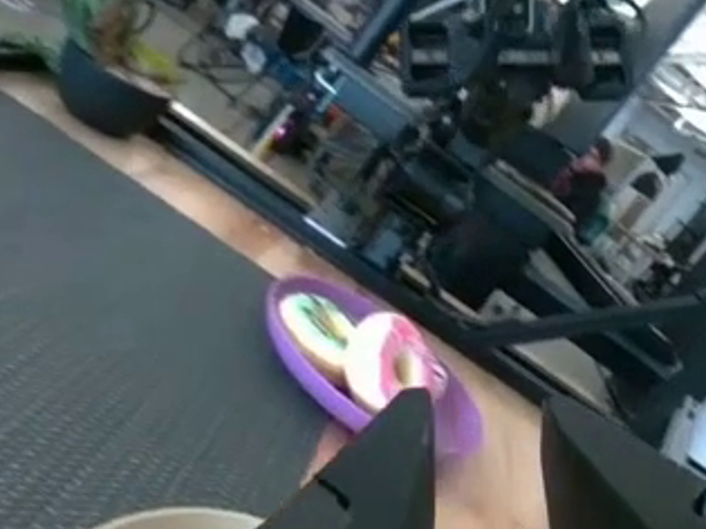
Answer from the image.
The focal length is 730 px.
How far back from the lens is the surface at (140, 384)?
34.3 centimeters.
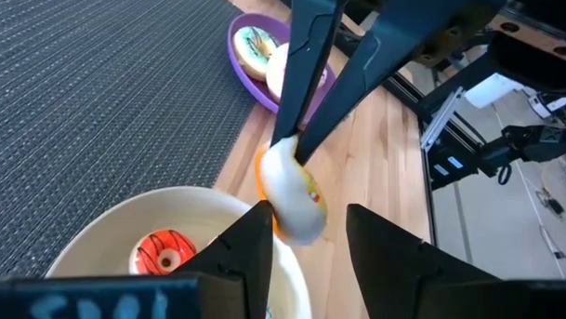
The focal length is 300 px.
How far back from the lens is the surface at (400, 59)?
10.4 centimeters.
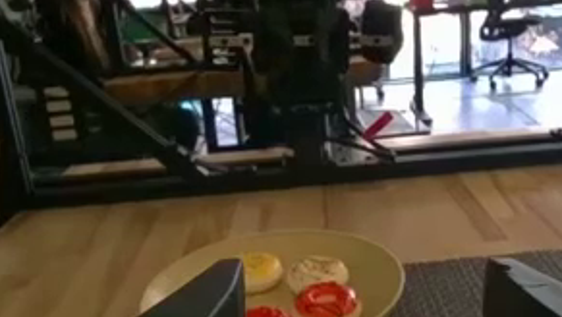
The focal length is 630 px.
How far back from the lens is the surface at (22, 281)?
58.7 centimeters.
